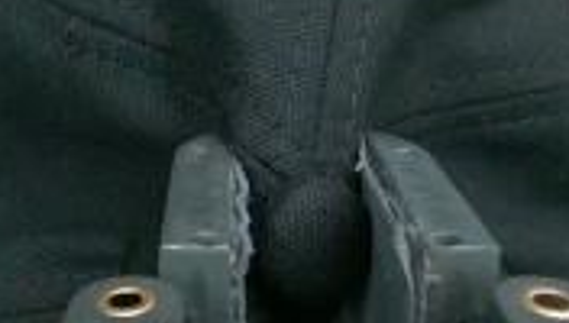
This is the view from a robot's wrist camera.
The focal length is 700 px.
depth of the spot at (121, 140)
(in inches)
4.5 inches from the camera.
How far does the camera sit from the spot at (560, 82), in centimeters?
Around 12.4 centimeters.
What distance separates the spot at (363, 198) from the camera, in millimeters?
Around 99 millimeters.
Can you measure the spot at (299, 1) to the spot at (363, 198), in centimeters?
It comes to 3.0 centimeters.
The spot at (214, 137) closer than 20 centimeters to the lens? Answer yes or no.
yes
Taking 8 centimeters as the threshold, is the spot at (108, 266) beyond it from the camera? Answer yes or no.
yes
